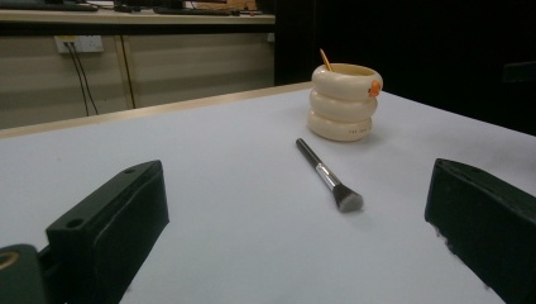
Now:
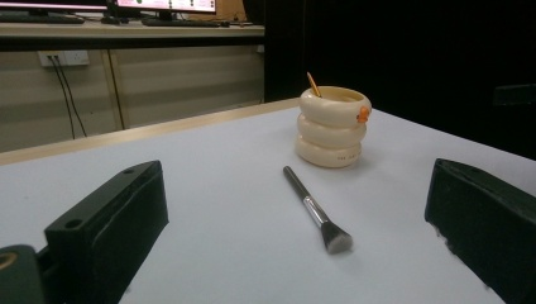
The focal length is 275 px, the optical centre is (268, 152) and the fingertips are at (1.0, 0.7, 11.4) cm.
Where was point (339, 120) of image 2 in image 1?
[351, 94]
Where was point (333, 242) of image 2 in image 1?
[344, 201]
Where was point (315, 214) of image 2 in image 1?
[328, 178]
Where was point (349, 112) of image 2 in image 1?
[361, 85]
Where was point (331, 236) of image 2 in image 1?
[343, 195]
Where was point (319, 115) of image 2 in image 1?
[331, 89]
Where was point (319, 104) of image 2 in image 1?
[331, 78]
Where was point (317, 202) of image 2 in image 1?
[329, 168]
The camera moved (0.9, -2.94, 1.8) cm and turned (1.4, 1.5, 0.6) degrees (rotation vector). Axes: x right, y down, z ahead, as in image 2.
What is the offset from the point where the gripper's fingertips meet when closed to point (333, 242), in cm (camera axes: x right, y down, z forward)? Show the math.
Same point in image 1: (344, 201)
Lens distortion: small
Without the rotation = (344, 201) rotated by (-1.4, -1.5, -0.6) degrees = (337, 207)
Shift in y = 207 - 242 = -35 px
Pixels from centre = 207 - 152 = 55 px
Depth = (focal length * move down - pixels from centre * move ahead) / shift = (275 * (-2.94) - 55 * 1.8) / (-35) = (-808.5 - 99) / (-35) = -907.5 / (-35) = 25.9 cm
Right of the camera = (x - centre x) * depth / focal length = (333 - 268) * 25.9 / 275 = 6.1 cm
Down from the camera = (y - centre y) * depth / focal length = (242 - 152) * 25.9 / 275 = 8.5 cm
Offset = (right, down, depth) - fingertips = (6.1, 8.5, 25.9) - (1.0, 0.7, 11.4) = (5.1, 7.8, 14.5) cm
Would the fingertips close on that exact spot? no
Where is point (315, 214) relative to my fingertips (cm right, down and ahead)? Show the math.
Same point in image 1: (328, 178)
Lens distortion: small
Without the rotation = (328, 178) rotated by (-1.4, -1.5, -0.6) degrees = (321, 184)
Shift in y = 184 - 214 = -30 px
Pixels from centre = 184 - 152 = 32 px
Depth = (focal length * move down - pixels from centre * move ahead) / shift = (275 * (-2.94) - 32 * 1.8) / (-30) = (-808.5 - 57.6) / (-30) = -866.1 / (-30) = 28.9 cm
Right of the camera = (x - centre x) * depth / focal length = (315 - 268) * 28.9 / 275 = 4.9 cm
Down from the camera = (y - centre y) * depth / focal length = (214 - 152) * 28.9 / 275 = 6.5 cm
Offset = (right, down, depth) - fingertips = (4.9, 6.5, 28.9) - (1.0, 0.7, 11.4) = (3.9, 5.8, 17.5) cm
Would the fingertips close on that exact spot? no
